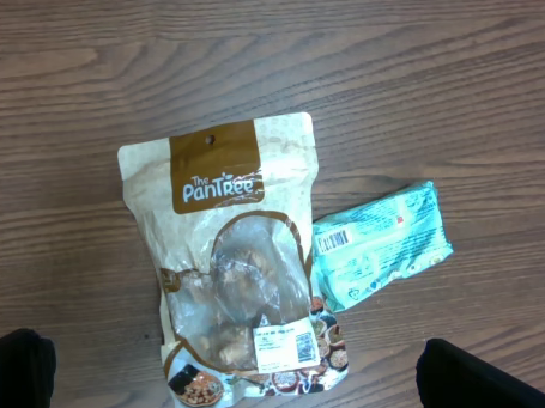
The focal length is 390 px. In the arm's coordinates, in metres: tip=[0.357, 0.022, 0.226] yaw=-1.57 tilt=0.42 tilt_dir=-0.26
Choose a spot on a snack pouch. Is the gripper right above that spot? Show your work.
Snack pouch: at (232, 263)
Spot straight below the gripper: (203, 247)
Error right in the image ≈ 0.023 m
Error up in the image ≈ -0.013 m
Image right, in the arm's axes = (cos(yaw), sin(yaw)) = (cos(-1.57), sin(-1.57)) = (0.001, -1.000)
Image up, in the arm's axes = (-sin(yaw), cos(yaw)) = (1.000, 0.001)
Move = error right × image right + error up × image up = 0.023 × (0.001, -1.000) + (-0.013) × (1.000, 0.001) = (-0.013, -0.023) m
Goal = tip + move = (0.357, 0.022) + (-0.013, -0.023) = (0.344, -0.001) m
Length of the move = √((-0.013)² + (-0.023)²) = 0.026 m
Lined up (within 0.02 m)? 0.026 ≥ 0.02, so no
